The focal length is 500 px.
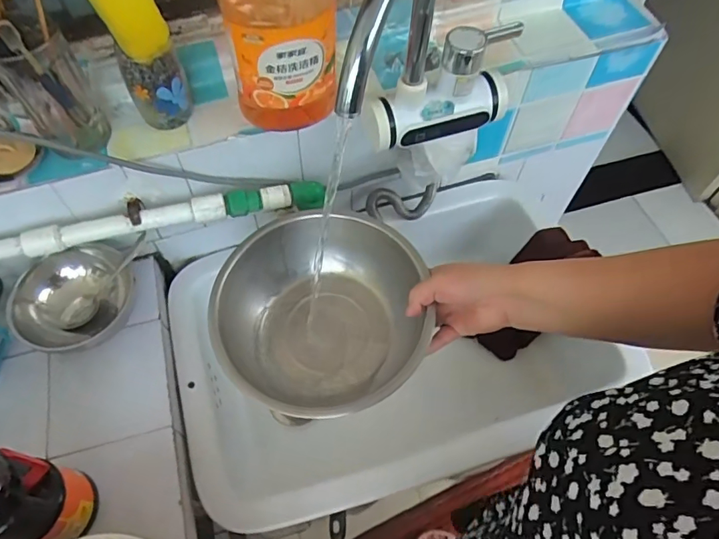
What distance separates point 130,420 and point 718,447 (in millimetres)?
579

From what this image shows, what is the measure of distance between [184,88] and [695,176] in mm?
1635

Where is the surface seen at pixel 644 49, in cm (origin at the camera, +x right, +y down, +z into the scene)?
(38.7, -30.2, 71.4)

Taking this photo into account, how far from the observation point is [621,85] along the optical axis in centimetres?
76.4

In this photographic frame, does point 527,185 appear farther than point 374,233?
Yes

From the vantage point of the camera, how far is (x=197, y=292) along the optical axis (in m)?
0.741

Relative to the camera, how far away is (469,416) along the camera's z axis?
2.646ft

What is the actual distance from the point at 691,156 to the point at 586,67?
1.133 meters

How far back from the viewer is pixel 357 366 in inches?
21.96

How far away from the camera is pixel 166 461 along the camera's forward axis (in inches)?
22.65

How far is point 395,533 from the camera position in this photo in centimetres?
119.0

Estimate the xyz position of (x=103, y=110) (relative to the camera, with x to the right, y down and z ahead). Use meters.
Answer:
(-0.316, -0.197, 0.588)

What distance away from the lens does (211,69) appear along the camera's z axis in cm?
63.0

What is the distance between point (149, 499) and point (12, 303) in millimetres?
294

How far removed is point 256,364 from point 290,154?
28.0cm

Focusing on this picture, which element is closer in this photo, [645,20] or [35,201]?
[35,201]

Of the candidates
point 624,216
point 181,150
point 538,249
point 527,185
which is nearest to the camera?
point 181,150

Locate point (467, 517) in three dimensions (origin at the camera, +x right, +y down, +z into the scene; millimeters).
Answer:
(182, 424, 867)

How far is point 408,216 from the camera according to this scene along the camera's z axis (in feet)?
2.608

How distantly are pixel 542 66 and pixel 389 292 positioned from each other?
38.6 cm

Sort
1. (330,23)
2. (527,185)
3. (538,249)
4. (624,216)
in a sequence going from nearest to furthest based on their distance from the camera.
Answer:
1. (330,23)
2. (538,249)
3. (527,185)
4. (624,216)

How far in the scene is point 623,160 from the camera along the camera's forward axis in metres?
1.843

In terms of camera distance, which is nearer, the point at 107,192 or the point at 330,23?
the point at 330,23
